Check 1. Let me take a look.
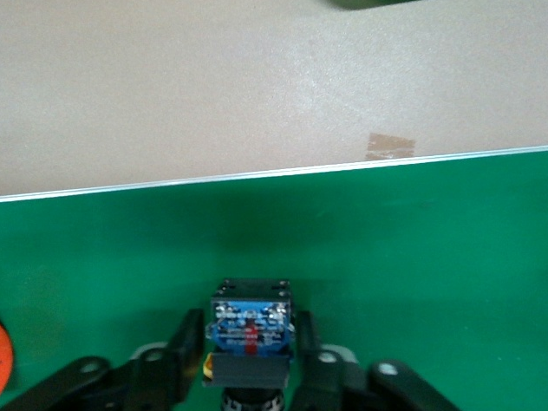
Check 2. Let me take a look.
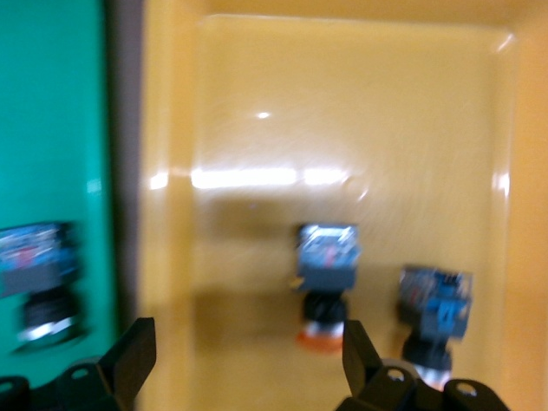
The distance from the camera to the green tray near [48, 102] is 0.218 m.
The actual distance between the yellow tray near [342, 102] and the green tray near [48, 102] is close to 0.194 m.
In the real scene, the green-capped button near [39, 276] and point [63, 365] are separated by 0.073 m, point to point.
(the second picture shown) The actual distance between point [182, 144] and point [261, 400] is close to 0.180 m.
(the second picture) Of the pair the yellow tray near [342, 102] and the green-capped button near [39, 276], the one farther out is the yellow tray.
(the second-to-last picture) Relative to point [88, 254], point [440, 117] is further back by 0.048 m.
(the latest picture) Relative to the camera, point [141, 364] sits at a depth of 0.135 m.
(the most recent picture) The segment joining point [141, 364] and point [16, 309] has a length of 0.145 m.
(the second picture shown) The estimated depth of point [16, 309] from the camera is 0.221 m.
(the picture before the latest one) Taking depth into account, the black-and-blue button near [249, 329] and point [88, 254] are 0.088 m apart.
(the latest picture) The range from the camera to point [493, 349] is 0.234 m.
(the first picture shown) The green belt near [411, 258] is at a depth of 0.154 m.
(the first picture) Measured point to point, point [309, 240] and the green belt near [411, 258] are 0.048 m apart.
